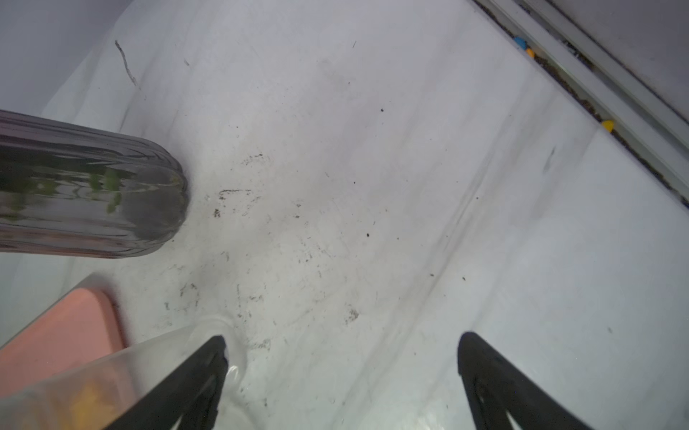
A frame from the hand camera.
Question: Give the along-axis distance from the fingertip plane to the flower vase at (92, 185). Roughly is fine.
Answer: 0.09 metres

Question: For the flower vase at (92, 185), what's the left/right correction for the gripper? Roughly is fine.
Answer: 0.17 metres left

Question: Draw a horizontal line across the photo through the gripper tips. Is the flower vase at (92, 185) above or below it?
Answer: Above

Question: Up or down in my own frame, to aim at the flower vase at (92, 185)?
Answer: Up

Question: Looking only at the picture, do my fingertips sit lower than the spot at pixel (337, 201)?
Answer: Yes

